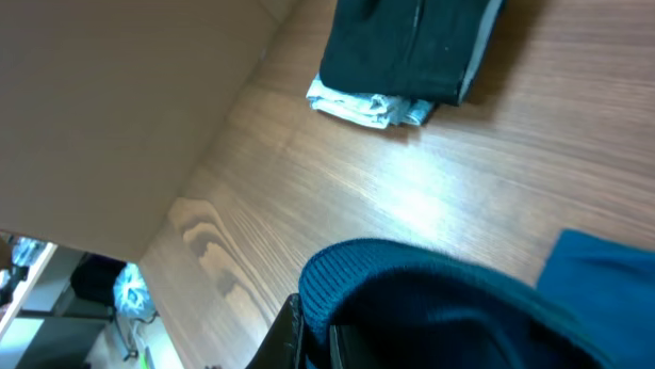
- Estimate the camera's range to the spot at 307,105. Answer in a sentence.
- From where the picture was taken, the spot at 307,105 is about 65.6cm away.
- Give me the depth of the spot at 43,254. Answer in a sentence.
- From the viewpoint of this photo, the spot at 43,254 is 154.2cm away.
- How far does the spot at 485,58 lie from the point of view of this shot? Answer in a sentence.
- In camera coordinates, the spot at 485,58 has a depth of 46.7cm.
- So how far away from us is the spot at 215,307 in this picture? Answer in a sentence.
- The picture puts the spot at 215,307 at a depth of 60.2cm.
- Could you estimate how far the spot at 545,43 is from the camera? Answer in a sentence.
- From where the picture was taken, the spot at 545,43 is about 42.4cm away.
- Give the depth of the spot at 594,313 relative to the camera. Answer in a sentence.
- From the viewpoint of this photo, the spot at 594,313 is 30.1cm away.
